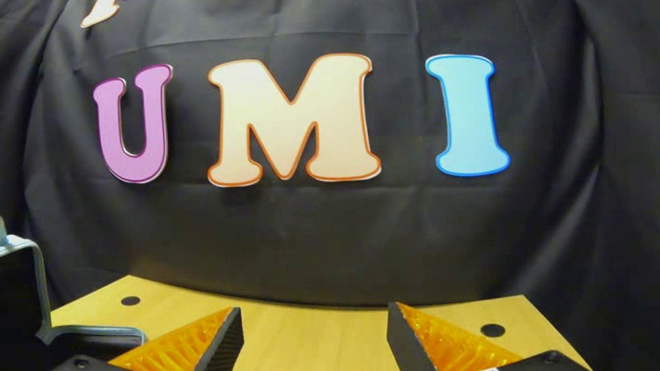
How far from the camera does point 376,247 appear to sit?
0.594m

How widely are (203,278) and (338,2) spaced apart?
849 mm

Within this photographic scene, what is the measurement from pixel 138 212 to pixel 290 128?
44.2 cm

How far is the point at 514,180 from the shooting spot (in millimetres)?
559

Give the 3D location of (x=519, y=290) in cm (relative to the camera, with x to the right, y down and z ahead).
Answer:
(48.7, 30.4, 60.5)

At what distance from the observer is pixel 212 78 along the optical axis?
58.5 cm

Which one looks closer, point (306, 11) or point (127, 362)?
point (127, 362)

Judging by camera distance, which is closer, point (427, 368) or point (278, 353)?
point (427, 368)

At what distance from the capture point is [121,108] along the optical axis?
582 millimetres

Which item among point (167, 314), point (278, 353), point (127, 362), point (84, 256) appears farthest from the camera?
point (84, 256)

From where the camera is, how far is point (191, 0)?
1.961ft

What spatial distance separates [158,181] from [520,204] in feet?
2.701

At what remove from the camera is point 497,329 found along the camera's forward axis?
0.486m

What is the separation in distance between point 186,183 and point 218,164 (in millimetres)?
94

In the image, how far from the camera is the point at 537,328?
44.8cm

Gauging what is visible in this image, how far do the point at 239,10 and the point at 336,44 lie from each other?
0.277 m

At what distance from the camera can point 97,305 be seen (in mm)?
519

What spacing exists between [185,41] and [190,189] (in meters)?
0.417

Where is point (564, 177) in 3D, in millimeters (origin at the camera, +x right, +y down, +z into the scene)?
(571, -21, 556)

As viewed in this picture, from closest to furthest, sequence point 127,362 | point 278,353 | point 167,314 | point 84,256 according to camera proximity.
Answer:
point 127,362
point 278,353
point 167,314
point 84,256

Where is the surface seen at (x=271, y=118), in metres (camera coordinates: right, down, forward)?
(-0.119, -0.154, 0.581)

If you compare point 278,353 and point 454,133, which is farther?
point 454,133

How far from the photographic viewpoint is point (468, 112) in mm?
564
